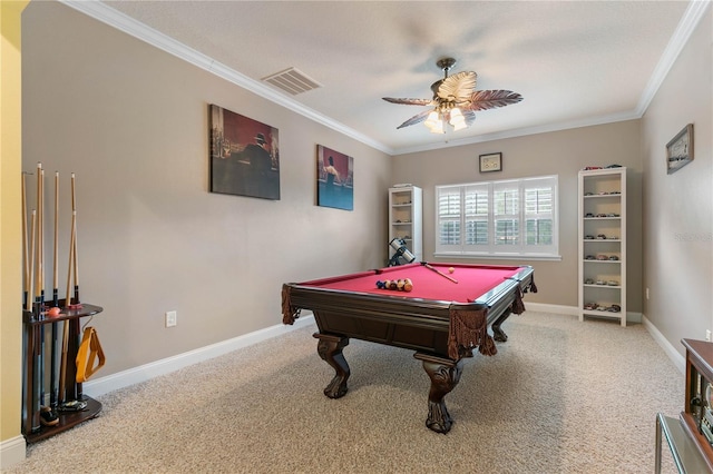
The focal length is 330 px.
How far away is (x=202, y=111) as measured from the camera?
2.81 meters

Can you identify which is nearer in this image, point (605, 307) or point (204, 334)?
point (204, 334)

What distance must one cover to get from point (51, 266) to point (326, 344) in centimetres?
174

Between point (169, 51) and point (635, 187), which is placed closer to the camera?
point (169, 51)

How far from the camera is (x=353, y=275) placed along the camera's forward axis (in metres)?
2.61

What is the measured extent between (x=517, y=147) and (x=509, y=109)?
3.05 ft

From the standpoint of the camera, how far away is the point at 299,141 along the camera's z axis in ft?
12.6

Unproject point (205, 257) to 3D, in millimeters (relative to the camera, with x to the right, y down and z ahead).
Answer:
(-1313, 179, 2836)

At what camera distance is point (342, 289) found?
203cm

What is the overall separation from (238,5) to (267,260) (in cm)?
220

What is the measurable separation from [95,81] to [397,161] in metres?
4.35

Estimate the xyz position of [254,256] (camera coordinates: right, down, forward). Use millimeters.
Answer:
(-1025, 196, 3279)

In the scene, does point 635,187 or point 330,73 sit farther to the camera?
point 635,187

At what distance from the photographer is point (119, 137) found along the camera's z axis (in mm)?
2283

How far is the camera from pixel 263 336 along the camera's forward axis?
131 inches

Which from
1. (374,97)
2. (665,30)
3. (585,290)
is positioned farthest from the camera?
(585,290)

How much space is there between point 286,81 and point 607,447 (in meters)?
3.55

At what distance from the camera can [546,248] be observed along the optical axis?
14.8 ft

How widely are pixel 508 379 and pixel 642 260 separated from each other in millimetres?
2893

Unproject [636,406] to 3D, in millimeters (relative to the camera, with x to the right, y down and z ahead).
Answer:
(1716, 1041, 1997)

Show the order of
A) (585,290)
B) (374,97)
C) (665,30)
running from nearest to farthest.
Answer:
1. (665,30)
2. (374,97)
3. (585,290)

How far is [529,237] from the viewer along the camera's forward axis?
182 inches

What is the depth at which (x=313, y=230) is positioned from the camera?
159 inches
